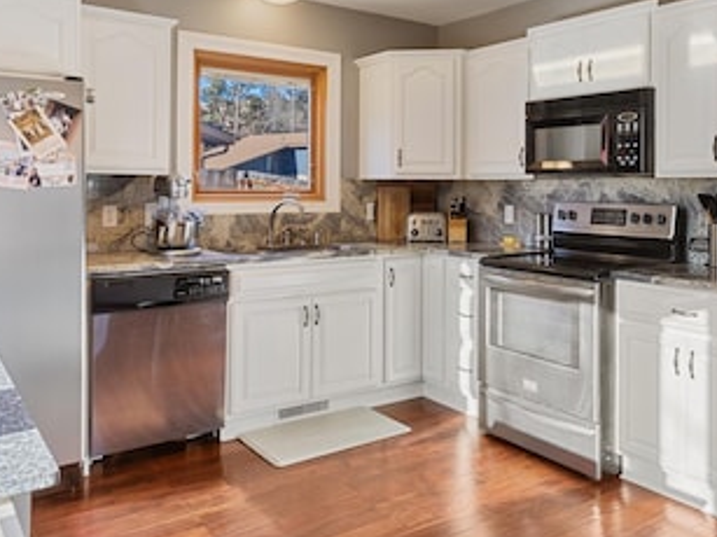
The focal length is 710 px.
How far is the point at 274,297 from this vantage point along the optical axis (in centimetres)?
384

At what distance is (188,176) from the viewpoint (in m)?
4.10

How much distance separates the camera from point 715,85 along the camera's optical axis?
300 cm

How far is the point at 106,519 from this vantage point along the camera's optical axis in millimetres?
2995

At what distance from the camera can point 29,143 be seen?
3033 millimetres

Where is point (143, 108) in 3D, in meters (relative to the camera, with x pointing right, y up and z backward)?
(-1.11, 0.84, -3.71)

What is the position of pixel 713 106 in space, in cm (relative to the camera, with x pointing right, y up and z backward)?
(160, 73, -303)

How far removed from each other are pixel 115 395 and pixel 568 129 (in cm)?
260

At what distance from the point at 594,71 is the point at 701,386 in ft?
5.42

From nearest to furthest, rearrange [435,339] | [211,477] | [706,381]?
[706,381] < [211,477] < [435,339]

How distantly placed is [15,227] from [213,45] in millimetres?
1625

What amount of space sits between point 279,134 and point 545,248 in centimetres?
180

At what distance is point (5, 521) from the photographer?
0.98 m

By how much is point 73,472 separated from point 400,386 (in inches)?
71.1

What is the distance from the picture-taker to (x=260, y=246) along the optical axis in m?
4.41

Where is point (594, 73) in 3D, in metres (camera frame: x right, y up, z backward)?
(1.23, 1.02, -3.52)

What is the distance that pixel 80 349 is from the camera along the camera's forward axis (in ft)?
10.8

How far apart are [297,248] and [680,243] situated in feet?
7.07

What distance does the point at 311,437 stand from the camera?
3.77 meters

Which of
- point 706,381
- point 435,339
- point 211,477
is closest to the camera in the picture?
point 706,381

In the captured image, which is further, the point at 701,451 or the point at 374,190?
the point at 374,190

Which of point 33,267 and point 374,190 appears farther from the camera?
point 374,190
